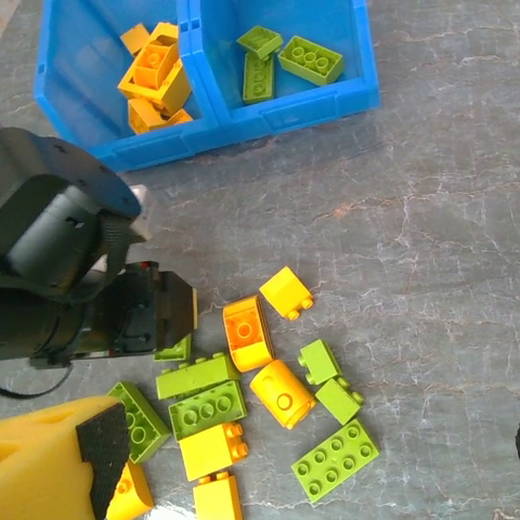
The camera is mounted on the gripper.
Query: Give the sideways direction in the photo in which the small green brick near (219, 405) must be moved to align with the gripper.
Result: right
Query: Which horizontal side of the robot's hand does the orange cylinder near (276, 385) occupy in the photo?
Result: left
